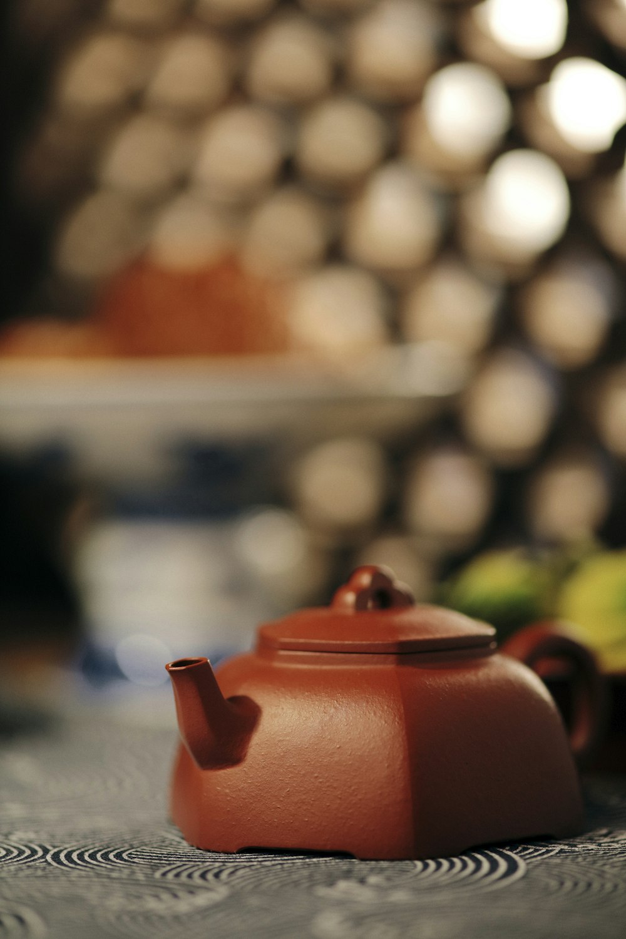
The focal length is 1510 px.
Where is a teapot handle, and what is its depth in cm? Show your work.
Location: (582, 678)
Opposite edges: (535, 623), (599, 738)
Apparent span = sqrt((599 - 535)**2 + (738 - 623)**2) = 132 px
Physical span ~ 4.2 cm
Distance = focal length * physical span / apparent span = 1510 * 4.2 / 132 = 48.0 cm
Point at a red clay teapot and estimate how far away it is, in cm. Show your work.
Location: (376, 732)
Opposite edges: (181, 743), (590, 724)
Apparent span = sqrt((590 - 181)**2 + (743 - 724)**2) = 409 px
Physical span ~ 11.7 cm
Distance = focal length * physical span / apparent span = 1510 * 11.7 / 409 = 43.2 cm
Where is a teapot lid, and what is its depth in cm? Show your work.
Location: (374, 623)
Opposite edges: (264, 625), (491, 626)
Apparent span = sqrt((491 - 264)**2 + (626 - 625)**2) = 227 px
Physical span ~ 6.7 cm
Distance = focal length * physical span / apparent span = 1510 * 6.7 / 227 = 44.6 cm
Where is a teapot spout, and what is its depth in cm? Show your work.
Location: (210, 715)
Opposite edges: (180, 658), (236, 762)
Apparent span = sqrt((236 - 180)**2 + (762 - 658)**2) = 118 px
Physical span ~ 3.4 cm
Distance = focal length * physical span / apparent span = 1510 * 3.4 / 118 = 43.5 cm
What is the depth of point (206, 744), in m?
0.430
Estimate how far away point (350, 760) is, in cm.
42.1
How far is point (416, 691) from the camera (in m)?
0.430
